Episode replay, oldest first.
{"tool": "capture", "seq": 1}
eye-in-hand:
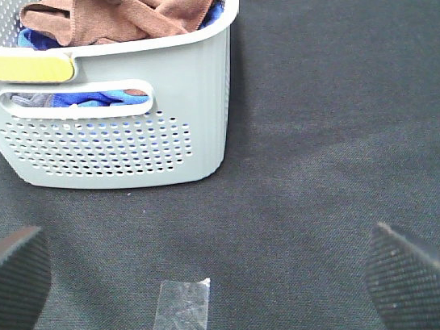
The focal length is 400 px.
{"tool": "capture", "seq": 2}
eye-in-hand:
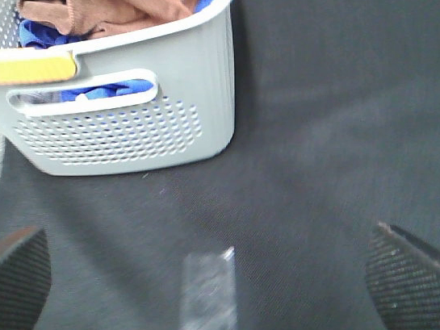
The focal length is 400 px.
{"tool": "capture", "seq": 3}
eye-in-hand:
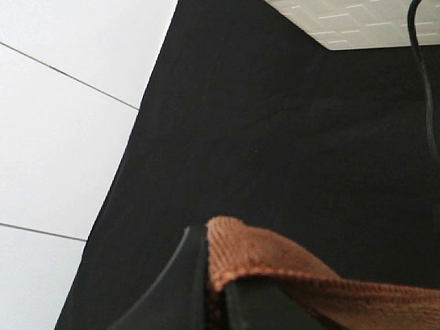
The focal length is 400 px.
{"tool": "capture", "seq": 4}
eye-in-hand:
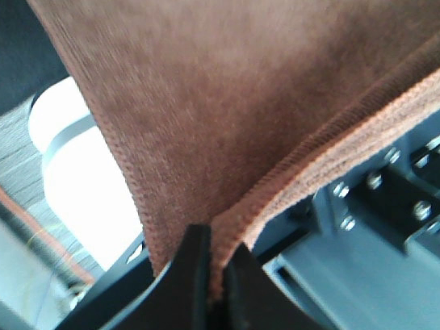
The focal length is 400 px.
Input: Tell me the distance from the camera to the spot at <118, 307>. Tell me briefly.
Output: Roughly 11.6 in from the viewpoint.
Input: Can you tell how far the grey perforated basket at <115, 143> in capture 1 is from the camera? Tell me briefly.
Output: It's about 14.1 in away.
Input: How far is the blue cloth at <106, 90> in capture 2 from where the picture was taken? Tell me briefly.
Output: The depth is 16.0 in.
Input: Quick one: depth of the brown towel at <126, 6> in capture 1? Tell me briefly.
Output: Somewhere near 16.7 in.
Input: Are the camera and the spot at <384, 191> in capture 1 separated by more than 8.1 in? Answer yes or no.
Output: Yes.
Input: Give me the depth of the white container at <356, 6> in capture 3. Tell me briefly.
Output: About 21.5 in from the camera.
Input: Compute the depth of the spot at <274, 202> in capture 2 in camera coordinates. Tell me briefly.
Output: I'd estimate 15.7 in.
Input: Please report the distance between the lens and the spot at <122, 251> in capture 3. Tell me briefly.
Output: Estimated at 39.1 in.
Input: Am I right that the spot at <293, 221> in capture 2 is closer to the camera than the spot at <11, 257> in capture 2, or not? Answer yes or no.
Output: No.
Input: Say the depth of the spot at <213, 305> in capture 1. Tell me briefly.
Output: The depth is 13.8 in.
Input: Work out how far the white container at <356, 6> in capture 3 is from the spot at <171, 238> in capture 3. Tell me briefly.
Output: About 22.9 in, straight-line.
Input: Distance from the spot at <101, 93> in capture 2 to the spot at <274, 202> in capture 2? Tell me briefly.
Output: 8.2 in
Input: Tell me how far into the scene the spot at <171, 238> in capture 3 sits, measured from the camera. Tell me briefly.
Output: The depth is 34.6 in.
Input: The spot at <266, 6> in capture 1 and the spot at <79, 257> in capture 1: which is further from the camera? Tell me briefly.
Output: That's the spot at <266, 6> in capture 1.
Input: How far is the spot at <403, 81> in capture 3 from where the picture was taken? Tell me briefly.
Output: Approximately 23.9 in.
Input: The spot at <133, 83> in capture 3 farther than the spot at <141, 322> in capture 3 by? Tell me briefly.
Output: That's about 40.5 in.
